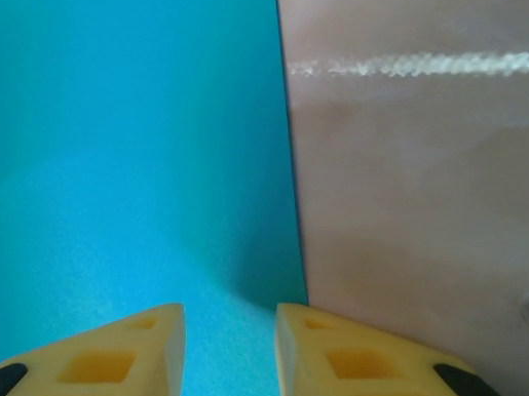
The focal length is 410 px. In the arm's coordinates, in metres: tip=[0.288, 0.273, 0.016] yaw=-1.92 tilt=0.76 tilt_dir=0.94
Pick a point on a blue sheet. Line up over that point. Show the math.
Blue sheet: pixel (96, 165)
Where the gripper would land: (242, 314)
Offset right in the picture ≈ -0.049 m
Offset up in the picture ≈ 0.030 m
Picture right, in the arm's axes = (cos(yaw), sin(yaw)) = (cos(-1.92), sin(-1.92)) = (-0.342, -0.940)
Picture up, in the arm's axes = (-sin(yaw), cos(yaw)) = (0.940, -0.342)
Move = offset right * picture right + offset up * picture up = -0.049 * (-0.342, -0.940) + 0.030 * (0.940, -0.342) = (0.045, 0.036) m
Goal = tip + move = (0.288, 0.273) + (0.045, 0.036) = (0.333, 0.309) m
Distance to move = sqrt(0.045^2 + 0.036^2) = 0.058 m
Lined up before the move (within 0.02 m)? 0.058 >= 0.02, so no
